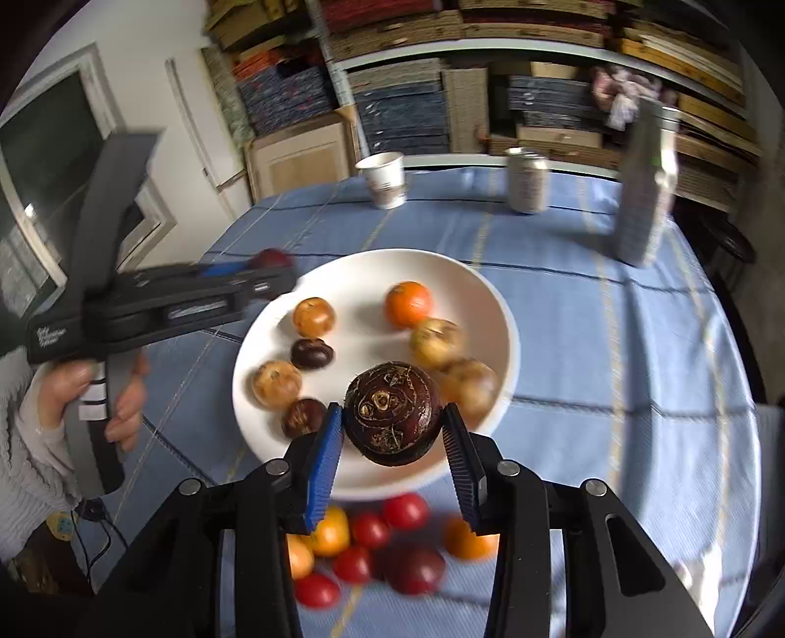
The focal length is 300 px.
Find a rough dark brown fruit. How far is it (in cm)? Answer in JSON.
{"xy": [391, 412], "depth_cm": 11.3}
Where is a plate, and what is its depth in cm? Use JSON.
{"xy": [500, 314], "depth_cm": 24.3}
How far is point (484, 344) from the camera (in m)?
0.246
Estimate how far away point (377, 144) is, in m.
1.187
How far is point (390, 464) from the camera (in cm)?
11.6
